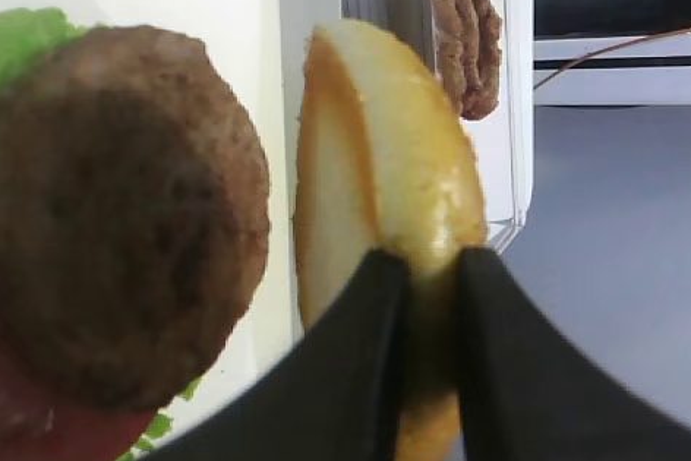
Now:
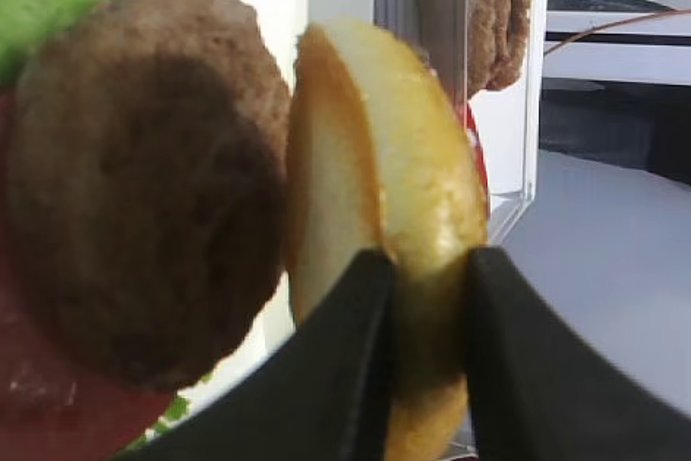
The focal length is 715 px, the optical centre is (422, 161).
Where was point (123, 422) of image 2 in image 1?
[102, 443]
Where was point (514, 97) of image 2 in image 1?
[497, 124]
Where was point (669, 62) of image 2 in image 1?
[666, 82]
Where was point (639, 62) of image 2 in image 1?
[636, 84]
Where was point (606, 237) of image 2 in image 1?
[620, 261]
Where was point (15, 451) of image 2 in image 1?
out of view
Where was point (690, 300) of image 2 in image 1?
out of view
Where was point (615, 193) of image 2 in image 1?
[626, 216]
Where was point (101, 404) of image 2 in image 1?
[76, 432]
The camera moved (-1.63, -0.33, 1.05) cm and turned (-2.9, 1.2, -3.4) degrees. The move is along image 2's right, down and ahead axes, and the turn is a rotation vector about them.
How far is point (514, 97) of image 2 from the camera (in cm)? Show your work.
Same point in image 1: (497, 124)
Lens distortion: small
With the camera's turn undone = (497, 124) rotated by (2.9, -1.2, 3.4) degrees = (485, 92)
Shift in x = 485 - 514 = -29 px
Pixels from centre = 485 - 422 = 63 px
Depth = (focal length * move right - pixels from centre * move ahead) / shift = (715 * (-1.63) - 63 * 1.05) / (-29) = (-1165.45 - 66.15) / (-29) = -1231.6 / (-29) = 42.5 cm
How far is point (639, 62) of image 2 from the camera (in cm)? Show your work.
Same point in image 1: (636, 84)
Lens distortion: small
With the camera's turn undone = (636, 84) rotated by (2.9, -1.2, 3.4) degrees = (626, 60)
Shift in x = 626 - 639 = -13 px
Pixels from centre = 626 - 422 = 204 px
Depth = (focal length * move right - pixels from centre * move ahead) / shift = (715 * (-1.63) - 204 * 1.05) / (-13) = (-1165.45 - 214.2) / (-13) = -1379.65 / (-13) = 106.1 cm
